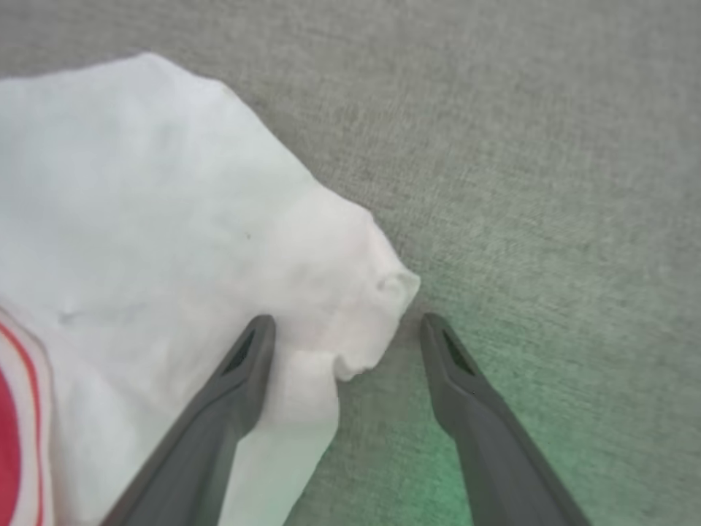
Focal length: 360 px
[request] what's the real distance the spot at (x=273, y=326) to the spot at (x=477, y=223)
[reply] Somewhere around 6.6 cm.
[request] Need depth of the spot at (x=273, y=326) from the camera.
[reply] It's roughly 9.7 cm from the lens.
[request] What's the depth to the spot at (x=443, y=78)?
[reply] Close to 11.6 cm.
[request] In this picture, how far from the camera is the spot at (x=477, y=223)?
[reply] I'd estimate 10.8 cm.
[request] Is the distance from the camera to the spot at (x=58, y=79) greater than the distance to the spot at (x=474, y=491)?
[reply] yes
